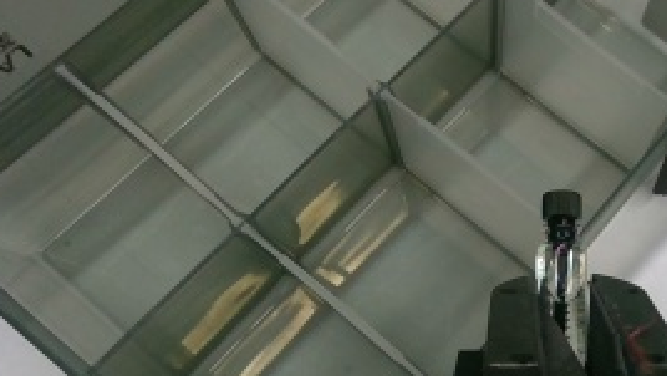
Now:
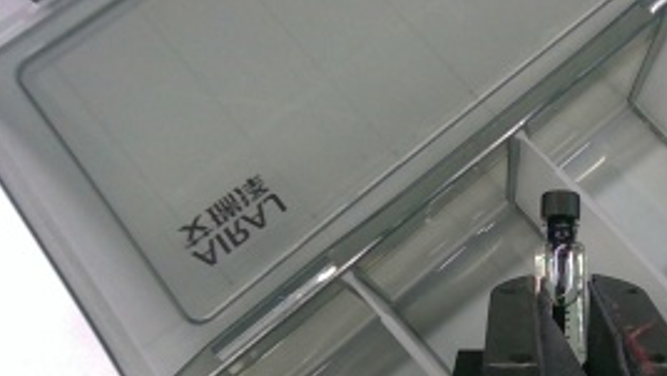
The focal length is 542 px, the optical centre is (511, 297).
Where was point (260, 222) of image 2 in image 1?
[9, 69]
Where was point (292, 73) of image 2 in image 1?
out of view
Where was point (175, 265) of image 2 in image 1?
out of view
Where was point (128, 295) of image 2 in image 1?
out of view
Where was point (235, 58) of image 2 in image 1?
out of view
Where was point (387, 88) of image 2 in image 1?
out of view
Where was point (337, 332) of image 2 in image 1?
[111, 174]
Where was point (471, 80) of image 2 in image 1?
out of view
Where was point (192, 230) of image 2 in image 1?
out of view
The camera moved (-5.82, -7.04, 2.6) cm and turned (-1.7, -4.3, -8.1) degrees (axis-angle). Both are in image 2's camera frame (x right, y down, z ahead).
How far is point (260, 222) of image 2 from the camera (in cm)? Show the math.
In image 1: (9, 69)
Lens distortion: small
With the camera's turn undone = (9, 69) rotated by (1.7, 4.3, 8.1) degrees = (109, 2)
Parallax in y = 2 - 222 = -220 px
Pixels from centre = 2 - 297 = -295 px
Depth = (focal length * move down - pixels from centre * move ahead) / parallax = (542 * (-7.04) - (-295) * 2.6) / (-220) = (-3815.68 - (-767)) / (-220) = -3048.68 / (-220) = 13.9 cm
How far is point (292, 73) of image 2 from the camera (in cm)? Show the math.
In image 1: out of view, so can't triangulate
Estimated depth: about 16.7 cm
